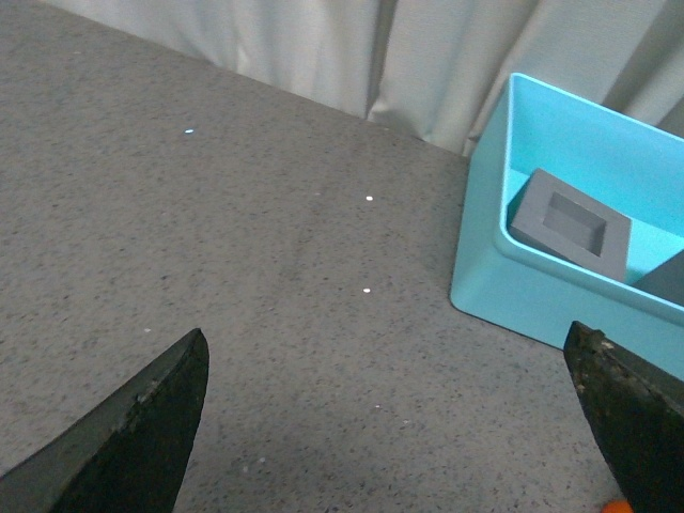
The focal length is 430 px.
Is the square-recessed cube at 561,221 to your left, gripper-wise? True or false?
false
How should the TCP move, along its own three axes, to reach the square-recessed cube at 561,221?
17.3 cm to the right, 7.9 cm down and 24.3 cm forward
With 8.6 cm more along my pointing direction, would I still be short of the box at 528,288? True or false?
true
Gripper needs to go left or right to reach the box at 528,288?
right
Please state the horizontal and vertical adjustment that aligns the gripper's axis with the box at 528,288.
12.5 cm to the right and 10.2 cm down
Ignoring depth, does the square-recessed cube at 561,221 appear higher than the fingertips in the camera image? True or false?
true
